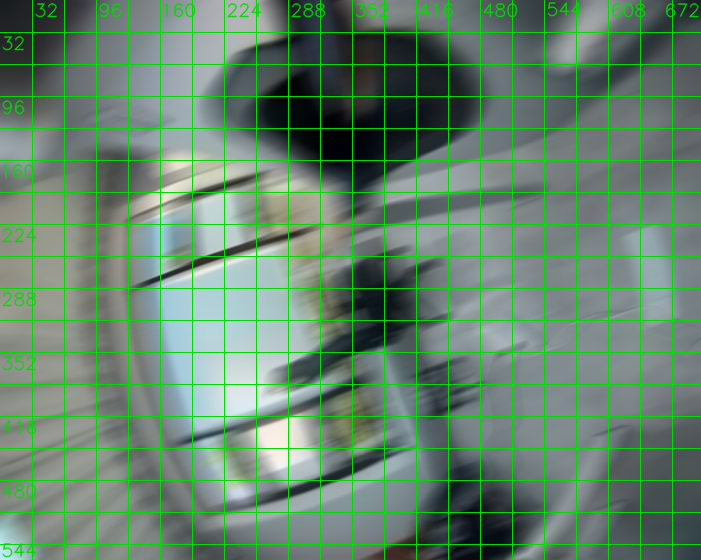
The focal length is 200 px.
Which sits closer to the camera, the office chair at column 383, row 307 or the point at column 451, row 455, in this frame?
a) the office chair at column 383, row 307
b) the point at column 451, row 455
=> a) the office chair at column 383, row 307
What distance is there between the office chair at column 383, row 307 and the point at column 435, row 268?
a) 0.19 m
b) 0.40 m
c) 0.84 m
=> b) 0.40 m
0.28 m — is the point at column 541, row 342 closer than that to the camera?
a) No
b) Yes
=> a) No
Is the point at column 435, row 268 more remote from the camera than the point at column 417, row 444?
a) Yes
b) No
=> b) No
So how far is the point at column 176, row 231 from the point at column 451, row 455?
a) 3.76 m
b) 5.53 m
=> a) 3.76 m
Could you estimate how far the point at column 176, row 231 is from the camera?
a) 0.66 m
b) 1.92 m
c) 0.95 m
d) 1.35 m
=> b) 1.92 m
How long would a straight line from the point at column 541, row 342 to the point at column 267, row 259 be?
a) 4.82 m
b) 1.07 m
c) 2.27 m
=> c) 2.27 m
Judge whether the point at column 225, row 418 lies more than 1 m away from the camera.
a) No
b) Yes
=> b) Yes
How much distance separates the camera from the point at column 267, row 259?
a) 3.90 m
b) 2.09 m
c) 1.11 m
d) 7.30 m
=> b) 2.09 m
